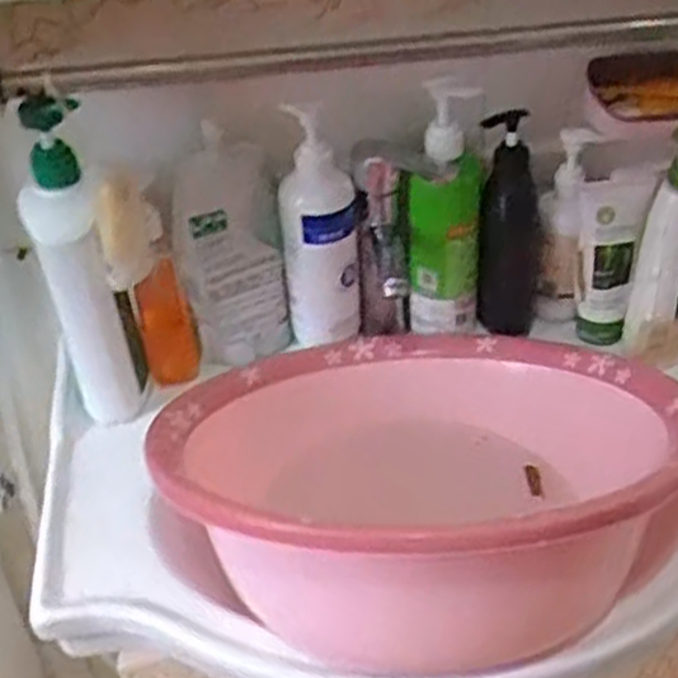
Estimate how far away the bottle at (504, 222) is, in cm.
85.4
